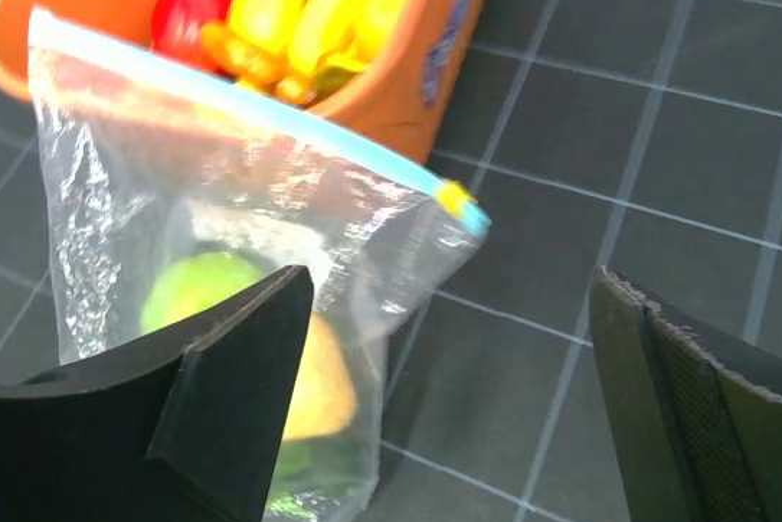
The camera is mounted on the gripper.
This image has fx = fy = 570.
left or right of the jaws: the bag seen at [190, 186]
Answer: left
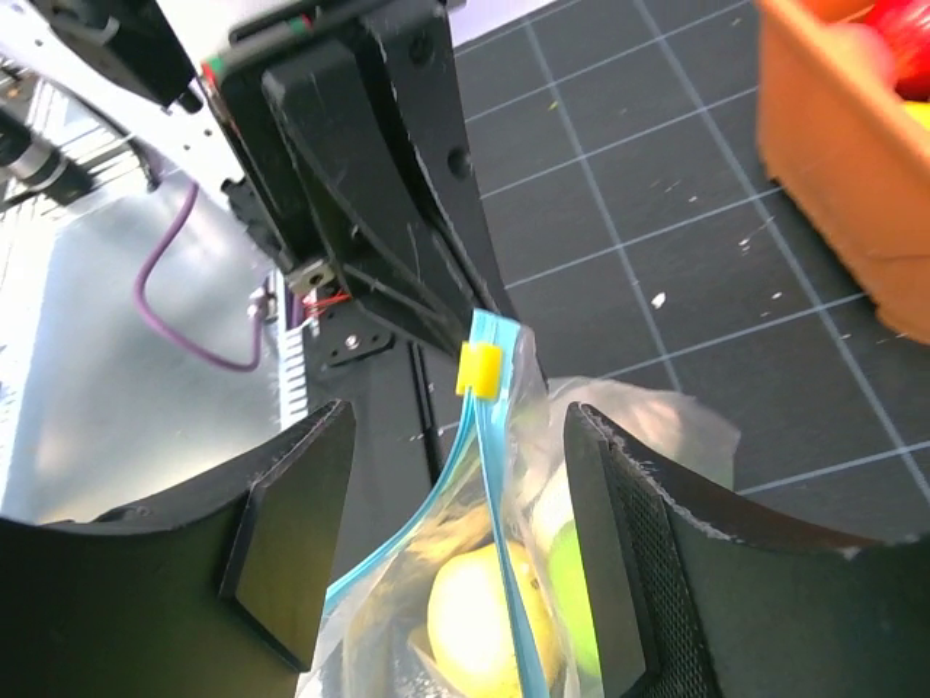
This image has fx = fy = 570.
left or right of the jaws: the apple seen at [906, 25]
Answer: right
